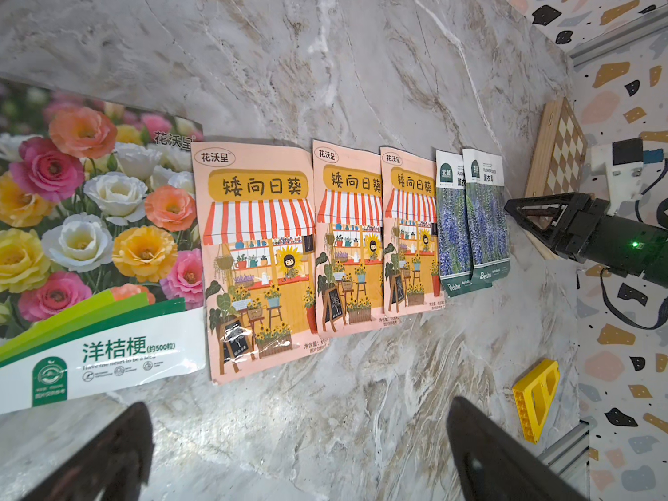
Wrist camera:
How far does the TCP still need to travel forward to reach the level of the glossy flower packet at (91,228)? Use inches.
Roughly 4.3 inches.
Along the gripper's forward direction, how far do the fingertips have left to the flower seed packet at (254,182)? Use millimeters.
Roughly 176 millimeters.
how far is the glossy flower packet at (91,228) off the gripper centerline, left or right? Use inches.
Left by 5.2 inches.
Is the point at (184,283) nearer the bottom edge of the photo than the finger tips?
No.
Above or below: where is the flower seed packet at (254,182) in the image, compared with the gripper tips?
Above.
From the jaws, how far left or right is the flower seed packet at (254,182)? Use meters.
Left by 0.038 meters.
